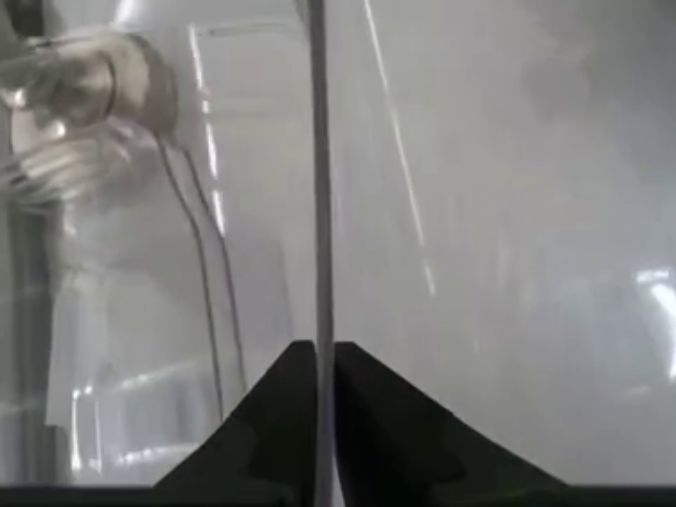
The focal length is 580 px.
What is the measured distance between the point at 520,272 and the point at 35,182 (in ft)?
1.08

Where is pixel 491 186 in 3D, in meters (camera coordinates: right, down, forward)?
(0.082, -0.036, 0.326)

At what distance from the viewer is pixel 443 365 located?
1.031ft

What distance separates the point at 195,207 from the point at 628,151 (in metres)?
0.25

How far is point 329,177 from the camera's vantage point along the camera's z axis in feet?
1.18

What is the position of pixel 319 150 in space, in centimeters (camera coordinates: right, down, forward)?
(-1.3, -6.4, 36.6)

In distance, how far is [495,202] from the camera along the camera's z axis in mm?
324

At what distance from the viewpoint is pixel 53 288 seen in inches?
16.35

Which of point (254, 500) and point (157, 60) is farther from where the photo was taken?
point (157, 60)

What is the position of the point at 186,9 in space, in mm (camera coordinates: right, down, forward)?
(-114, -182, 427)

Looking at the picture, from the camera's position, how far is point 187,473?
60mm

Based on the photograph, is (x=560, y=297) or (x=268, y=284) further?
(x=268, y=284)

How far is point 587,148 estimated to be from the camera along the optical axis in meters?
0.32

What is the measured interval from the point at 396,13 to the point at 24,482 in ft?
1.33

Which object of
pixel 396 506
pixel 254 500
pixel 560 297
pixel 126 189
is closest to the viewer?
pixel 254 500

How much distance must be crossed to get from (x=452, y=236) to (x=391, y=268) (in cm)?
3.8

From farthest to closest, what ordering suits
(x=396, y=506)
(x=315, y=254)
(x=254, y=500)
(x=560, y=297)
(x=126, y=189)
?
1. (x=126, y=189)
2. (x=315, y=254)
3. (x=560, y=297)
4. (x=396, y=506)
5. (x=254, y=500)

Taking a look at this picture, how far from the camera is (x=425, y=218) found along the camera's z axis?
335 mm

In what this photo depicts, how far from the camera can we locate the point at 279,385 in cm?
8.4

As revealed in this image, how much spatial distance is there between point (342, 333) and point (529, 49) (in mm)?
188

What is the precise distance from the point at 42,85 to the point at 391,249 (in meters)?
0.24

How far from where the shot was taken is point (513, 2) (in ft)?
1.13
